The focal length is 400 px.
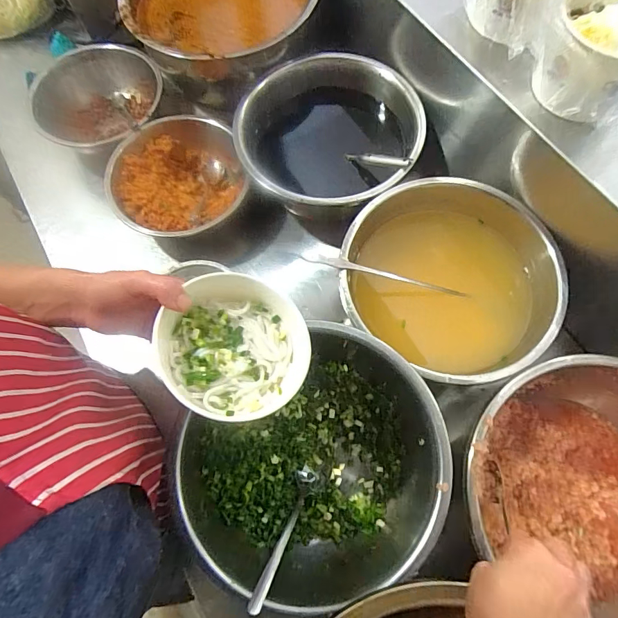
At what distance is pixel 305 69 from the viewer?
65.9cm

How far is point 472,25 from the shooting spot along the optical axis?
50.8 cm

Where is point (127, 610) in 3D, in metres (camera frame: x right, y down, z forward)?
(-0.100, 0.166, 0.223)

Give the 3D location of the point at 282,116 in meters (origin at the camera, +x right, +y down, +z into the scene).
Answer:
(-0.049, -0.351, 0.737)

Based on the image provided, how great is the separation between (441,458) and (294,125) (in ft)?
2.041

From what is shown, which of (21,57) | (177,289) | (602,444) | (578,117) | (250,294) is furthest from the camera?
(21,57)

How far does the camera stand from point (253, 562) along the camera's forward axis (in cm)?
46.0

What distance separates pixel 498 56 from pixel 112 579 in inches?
25.70

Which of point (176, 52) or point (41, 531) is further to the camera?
point (176, 52)

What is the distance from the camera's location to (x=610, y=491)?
49.3cm

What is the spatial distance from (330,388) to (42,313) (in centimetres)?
32.3

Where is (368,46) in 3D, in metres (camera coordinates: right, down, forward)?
(0.104, -0.462, 0.709)

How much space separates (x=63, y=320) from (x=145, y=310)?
77 millimetres

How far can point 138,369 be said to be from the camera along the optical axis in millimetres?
596

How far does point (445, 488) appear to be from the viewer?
41.0 cm

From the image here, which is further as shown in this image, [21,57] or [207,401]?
[21,57]

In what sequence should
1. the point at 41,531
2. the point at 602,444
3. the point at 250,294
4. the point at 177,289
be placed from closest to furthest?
the point at 41,531 < the point at 177,289 < the point at 250,294 < the point at 602,444

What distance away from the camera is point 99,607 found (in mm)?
202

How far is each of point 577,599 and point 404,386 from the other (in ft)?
0.867

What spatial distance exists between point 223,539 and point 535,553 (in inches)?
13.16

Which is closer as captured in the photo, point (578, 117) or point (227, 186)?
point (578, 117)

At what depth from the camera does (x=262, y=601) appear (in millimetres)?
378

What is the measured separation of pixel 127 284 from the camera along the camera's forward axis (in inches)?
13.38
